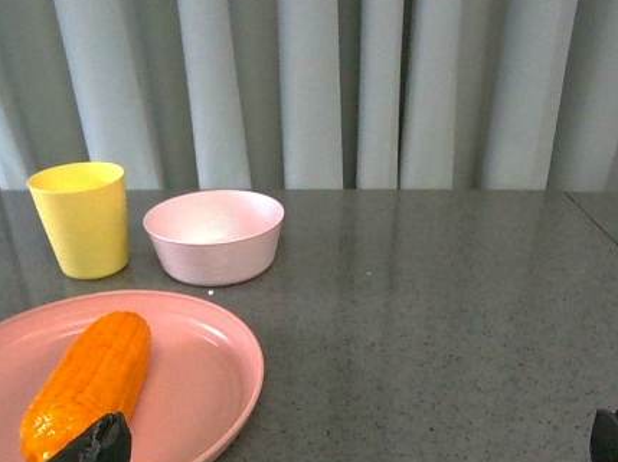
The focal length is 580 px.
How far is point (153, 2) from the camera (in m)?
0.613
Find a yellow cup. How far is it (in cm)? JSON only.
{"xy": [81, 196], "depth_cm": 44.7}
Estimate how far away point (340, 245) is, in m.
0.556
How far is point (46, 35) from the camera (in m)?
0.637
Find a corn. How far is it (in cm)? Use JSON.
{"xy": [100, 376], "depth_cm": 30.2}
